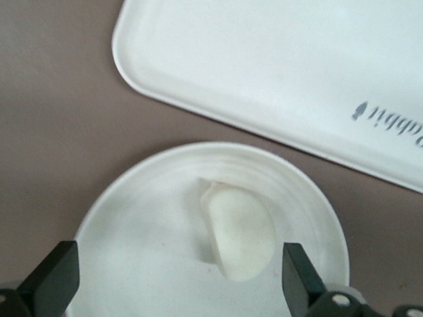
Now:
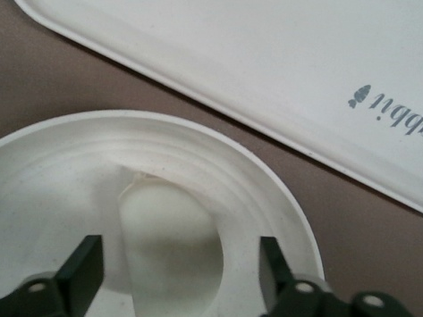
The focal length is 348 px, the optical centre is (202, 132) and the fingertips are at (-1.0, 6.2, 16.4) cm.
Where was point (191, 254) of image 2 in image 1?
[255, 230]
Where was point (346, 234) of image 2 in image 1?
[361, 211]
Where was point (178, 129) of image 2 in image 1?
[235, 151]
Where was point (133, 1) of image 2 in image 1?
[196, 69]
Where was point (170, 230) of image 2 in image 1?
[240, 216]
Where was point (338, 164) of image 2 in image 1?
[348, 162]
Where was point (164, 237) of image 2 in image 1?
[237, 221]
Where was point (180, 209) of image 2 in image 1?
[245, 202]
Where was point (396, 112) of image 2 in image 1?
[389, 118]
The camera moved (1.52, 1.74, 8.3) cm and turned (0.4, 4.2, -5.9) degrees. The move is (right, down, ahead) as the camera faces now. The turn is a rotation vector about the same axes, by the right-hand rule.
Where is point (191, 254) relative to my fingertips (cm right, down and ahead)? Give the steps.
Same point in image 1: (255, 230)
Lens distortion: small
With the camera's turn undone = (255, 230) rotated by (-0.4, -4.2, 5.9) degrees = (219, 235)
Disparity in x = 219 - 191 = 28 px
Pixels from centre = 219 - 202 = 17 px
Depth = (focal length · move right - pixels from centre · move ahead) / disparity = (348 · 1.52 - 17 · 8.3) / 28 = (528.96 - 141.1) / 28 = 387.86 / 28 = 13.9 cm
Right of the camera = (x - centre x) · depth / focal length = (191 - 202) · 13.9 / 348 = -0.4 cm
Down from the camera = (y - centre y) · depth / focal length = (254 - 132) · 13.9 / 348 = 4.9 cm
From the fingertips = (right, down, depth) - fingertips = (-0.4, 4.9, 13.9) - (-1.0, 6.2, 16.4) = (0.6, -1.3, -2.5) cm
Between the fingers? maybe
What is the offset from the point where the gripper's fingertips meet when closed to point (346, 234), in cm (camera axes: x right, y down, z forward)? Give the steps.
Same point in image 1: (361, 211)
Lens distortion: small
With the camera's turn undone = (361, 211) rotated by (-0.4, -4.2, 5.9) degrees = (323, 225)
Disparity in x = 323 - 346 = -23 px
Pixels from centre = 323 - 202 = 121 px
Depth = (focal length · move right - pixels from centre · move ahead) / disparity = (348 · 1.52 - 121 · 8.3) / (-23) = (528.96 - 1004.3) / (-23) = -475.34 / (-23) = 20.7 cm
Right of the camera ≈ 8.7 cm
Down from the camera ≈ 6.2 cm
From the fingertips = (right, down, depth) - fingertips = (8.7, 6.2, 20.7) - (-1.0, 6.2, 16.4) = (9.7, 0.0, 4.3) cm
Between the fingers? no
